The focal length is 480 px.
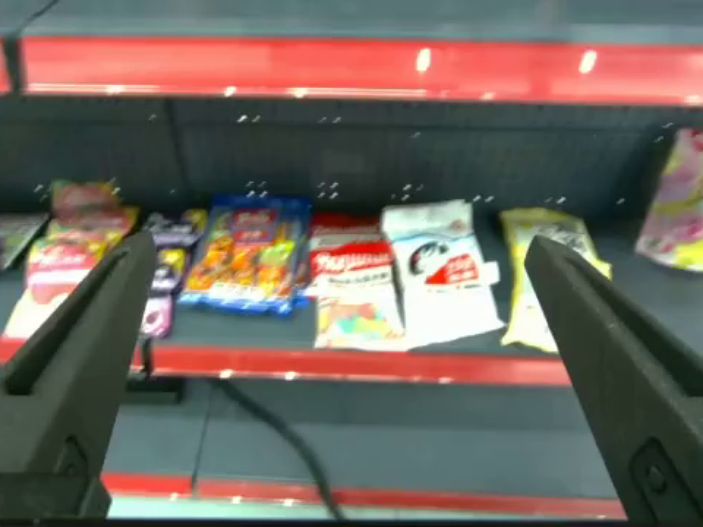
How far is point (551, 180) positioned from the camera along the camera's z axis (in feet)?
2.626

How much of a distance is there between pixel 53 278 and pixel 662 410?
0.738m

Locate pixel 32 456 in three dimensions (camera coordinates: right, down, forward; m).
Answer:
(-0.045, 0.027, 0.063)

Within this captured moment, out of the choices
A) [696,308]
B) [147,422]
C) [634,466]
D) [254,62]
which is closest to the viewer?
[634,466]

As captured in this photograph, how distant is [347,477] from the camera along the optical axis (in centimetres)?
88.6

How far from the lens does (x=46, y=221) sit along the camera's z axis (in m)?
0.768

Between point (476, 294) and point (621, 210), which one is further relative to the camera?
point (621, 210)

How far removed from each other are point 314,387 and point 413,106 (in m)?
0.589

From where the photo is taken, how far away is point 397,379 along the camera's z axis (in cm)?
65.2

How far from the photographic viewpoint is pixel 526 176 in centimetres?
79.5

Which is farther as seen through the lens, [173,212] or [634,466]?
[173,212]

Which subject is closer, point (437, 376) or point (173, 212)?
point (437, 376)

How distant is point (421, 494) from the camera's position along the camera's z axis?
88.4cm

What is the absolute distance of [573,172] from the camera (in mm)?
791

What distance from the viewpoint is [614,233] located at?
0.821 m

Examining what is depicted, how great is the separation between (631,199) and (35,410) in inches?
36.20

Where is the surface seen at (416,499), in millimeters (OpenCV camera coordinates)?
(120, 443, 895)

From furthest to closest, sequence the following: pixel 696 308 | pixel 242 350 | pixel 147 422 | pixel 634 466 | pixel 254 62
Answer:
pixel 147 422
pixel 696 308
pixel 242 350
pixel 254 62
pixel 634 466

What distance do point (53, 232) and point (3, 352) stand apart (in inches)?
8.13

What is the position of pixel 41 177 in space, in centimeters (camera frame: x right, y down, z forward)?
(-52.8, -14.6, 76.9)

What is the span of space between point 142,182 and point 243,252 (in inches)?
9.53

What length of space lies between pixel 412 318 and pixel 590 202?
0.401 metres

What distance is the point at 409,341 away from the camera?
2.107ft
